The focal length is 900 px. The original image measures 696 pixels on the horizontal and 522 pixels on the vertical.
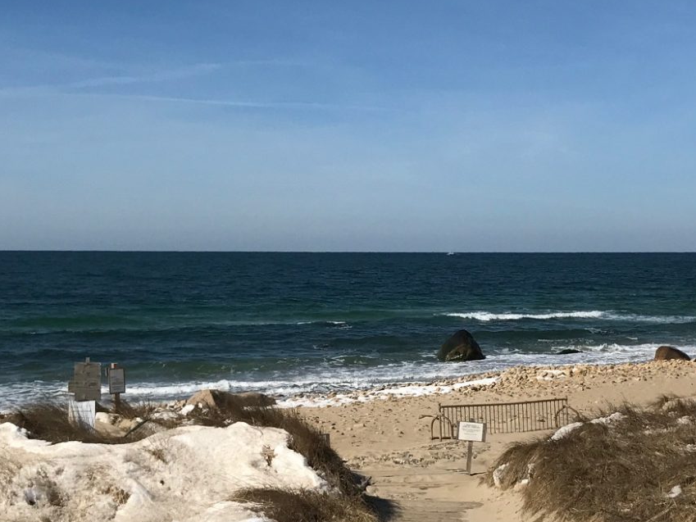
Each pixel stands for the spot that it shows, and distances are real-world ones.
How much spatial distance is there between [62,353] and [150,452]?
28983 mm

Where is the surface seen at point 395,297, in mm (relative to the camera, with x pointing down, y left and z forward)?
(3042, -3825, 70320)

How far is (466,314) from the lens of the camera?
5757 centimetres

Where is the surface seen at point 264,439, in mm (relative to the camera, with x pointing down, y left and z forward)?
(2243, 1022, 11149)

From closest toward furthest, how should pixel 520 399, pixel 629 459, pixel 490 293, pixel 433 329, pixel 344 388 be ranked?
pixel 629 459
pixel 520 399
pixel 344 388
pixel 433 329
pixel 490 293

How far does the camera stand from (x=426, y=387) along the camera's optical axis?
28548 mm

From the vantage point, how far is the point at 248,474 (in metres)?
10.6

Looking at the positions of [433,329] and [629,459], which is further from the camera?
[433,329]

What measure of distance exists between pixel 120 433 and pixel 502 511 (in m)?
5.24

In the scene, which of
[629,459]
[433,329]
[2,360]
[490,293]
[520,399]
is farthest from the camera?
[490,293]

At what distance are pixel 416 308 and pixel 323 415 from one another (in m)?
39.3

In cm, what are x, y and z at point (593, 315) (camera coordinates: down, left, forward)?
(356, -1583, 5676)

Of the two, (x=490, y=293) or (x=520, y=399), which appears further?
(x=490, y=293)

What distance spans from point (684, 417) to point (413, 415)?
11.2 m

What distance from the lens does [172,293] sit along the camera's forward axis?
72.2m

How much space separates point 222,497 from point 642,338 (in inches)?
1443

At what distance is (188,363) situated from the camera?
116 feet

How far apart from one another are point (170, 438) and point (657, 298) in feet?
209

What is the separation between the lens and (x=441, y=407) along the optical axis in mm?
20521

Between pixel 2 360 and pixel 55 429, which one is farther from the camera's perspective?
pixel 2 360

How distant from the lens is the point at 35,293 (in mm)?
69636

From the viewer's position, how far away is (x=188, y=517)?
9.64 meters

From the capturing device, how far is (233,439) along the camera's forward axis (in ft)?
36.7
